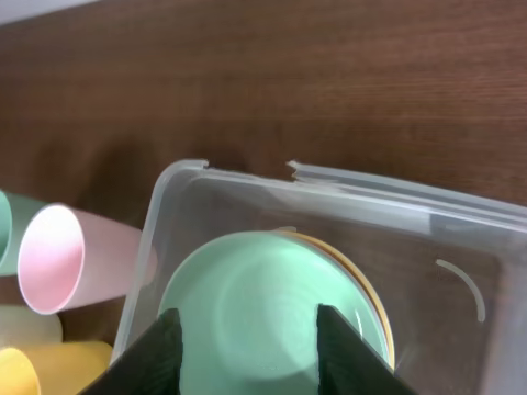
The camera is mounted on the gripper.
To avoid the pink cup at (x=96, y=257), the gripper should sidestep right.
Horizontal direction the green cup at (x=0, y=212) must be moved in the image to align with the gripper: right.
